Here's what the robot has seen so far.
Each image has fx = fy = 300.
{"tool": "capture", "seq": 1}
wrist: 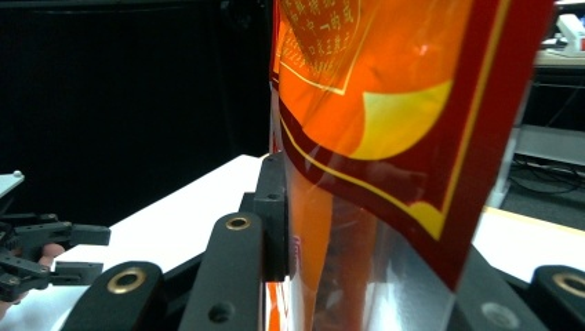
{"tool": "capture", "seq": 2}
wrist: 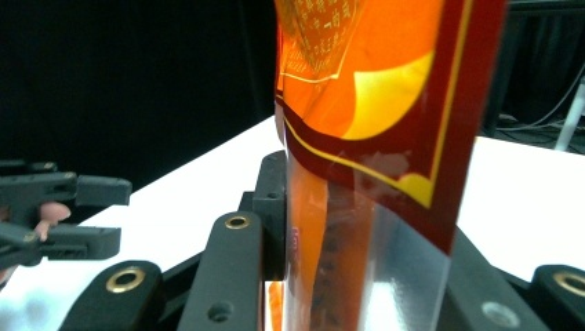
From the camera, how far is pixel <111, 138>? 0.98 m.
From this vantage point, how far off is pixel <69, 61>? 0.86 m.
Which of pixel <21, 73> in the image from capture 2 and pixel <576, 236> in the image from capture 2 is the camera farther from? Pixel <21, 73> in the image from capture 2.
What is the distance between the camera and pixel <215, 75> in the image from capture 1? 1.42 m.
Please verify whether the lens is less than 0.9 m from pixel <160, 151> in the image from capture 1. No.
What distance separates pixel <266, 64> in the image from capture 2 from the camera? 1.43 m.
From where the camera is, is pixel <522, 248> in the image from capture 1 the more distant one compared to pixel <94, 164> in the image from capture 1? No.
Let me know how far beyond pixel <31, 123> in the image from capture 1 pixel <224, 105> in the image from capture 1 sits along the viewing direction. 0.57 m.
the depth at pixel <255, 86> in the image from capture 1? 1.59 m.
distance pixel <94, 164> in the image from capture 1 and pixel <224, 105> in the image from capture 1 0.64 m.
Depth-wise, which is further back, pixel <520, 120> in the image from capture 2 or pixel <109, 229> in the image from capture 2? Pixel <520, 120> in the image from capture 2.
